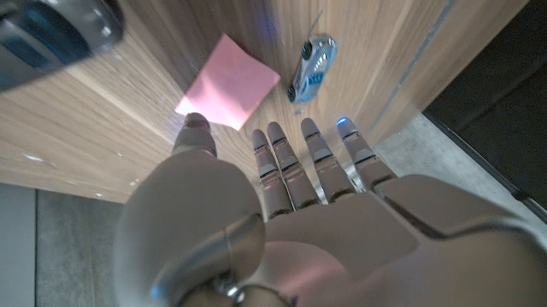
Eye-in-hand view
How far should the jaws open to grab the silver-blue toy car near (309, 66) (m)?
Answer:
0.031 m
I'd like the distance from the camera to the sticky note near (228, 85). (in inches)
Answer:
6.9 in
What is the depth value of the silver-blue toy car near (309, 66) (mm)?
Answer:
184 mm
